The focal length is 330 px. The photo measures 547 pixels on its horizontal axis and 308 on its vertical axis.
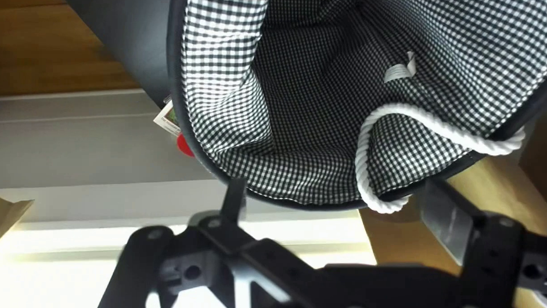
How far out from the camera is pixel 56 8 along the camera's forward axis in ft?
3.64

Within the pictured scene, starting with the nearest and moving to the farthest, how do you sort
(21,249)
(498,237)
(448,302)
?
(448,302) → (498,237) → (21,249)

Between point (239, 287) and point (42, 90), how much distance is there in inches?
61.44

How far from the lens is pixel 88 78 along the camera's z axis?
1290 millimetres

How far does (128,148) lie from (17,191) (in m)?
0.33

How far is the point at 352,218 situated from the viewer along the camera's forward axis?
2.057 ft

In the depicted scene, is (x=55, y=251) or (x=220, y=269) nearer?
(x=220, y=269)

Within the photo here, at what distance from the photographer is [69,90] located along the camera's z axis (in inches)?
52.07

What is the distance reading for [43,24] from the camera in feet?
3.77

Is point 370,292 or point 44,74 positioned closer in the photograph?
point 370,292

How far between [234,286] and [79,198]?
79.5cm

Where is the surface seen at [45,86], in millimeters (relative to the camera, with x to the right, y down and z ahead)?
(-910, -271, 1311)

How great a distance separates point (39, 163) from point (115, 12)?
0.63 m

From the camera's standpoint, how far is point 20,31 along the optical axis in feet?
3.82

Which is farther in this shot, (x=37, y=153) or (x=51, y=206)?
(x=37, y=153)

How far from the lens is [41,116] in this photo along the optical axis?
4.042ft

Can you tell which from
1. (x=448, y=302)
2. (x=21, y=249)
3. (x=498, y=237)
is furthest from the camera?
(x=21, y=249)

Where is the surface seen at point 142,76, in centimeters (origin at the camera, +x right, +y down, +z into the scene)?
(-31.1, -18.4, 77.9)

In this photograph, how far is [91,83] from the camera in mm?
1305

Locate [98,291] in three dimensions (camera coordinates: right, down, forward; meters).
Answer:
(-0.322, 0.253, 0.601)

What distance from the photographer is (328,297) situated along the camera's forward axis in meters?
0.07

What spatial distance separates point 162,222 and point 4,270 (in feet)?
1.01

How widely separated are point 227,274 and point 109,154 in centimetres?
107.4
